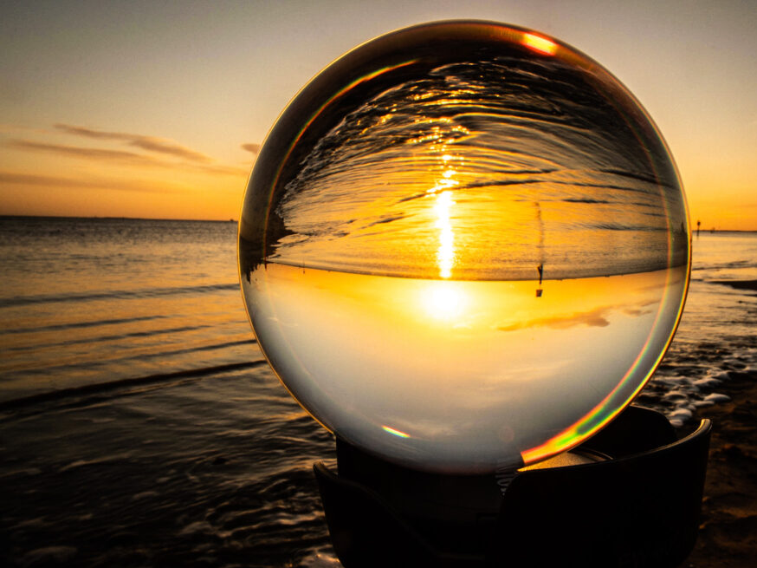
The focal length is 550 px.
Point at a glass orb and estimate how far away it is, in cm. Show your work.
Pixel: (463, 249)
Edge pixels: (445, 472), (484, 25)
Size in the image = sqrt((484 - 445)**2 + (472 - 25)**2) = 449 px
Physical size ~ 8.0 cm
Distance = focal length * physical size / size in the image = 550 * 8.0 / 449 = 9.8 cm
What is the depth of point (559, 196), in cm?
9.3
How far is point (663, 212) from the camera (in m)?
0.103
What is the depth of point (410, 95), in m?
0.097
